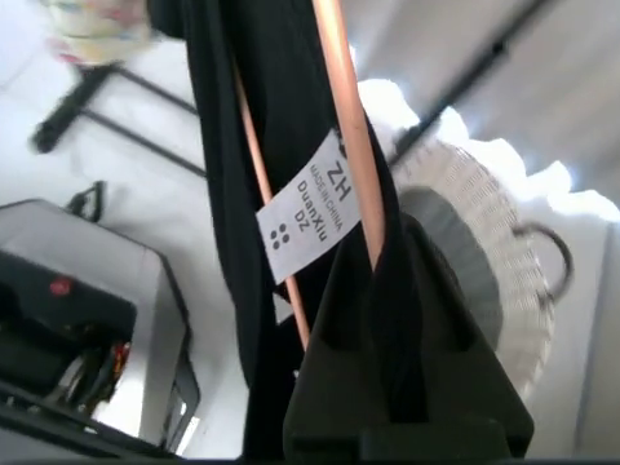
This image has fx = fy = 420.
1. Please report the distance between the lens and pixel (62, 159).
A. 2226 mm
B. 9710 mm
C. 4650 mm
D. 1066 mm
D
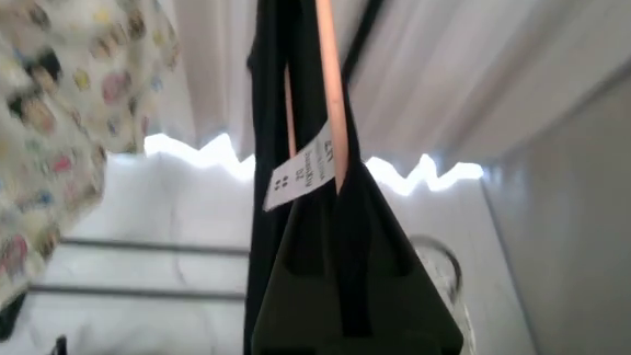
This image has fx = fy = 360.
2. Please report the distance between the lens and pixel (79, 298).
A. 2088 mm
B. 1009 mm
B
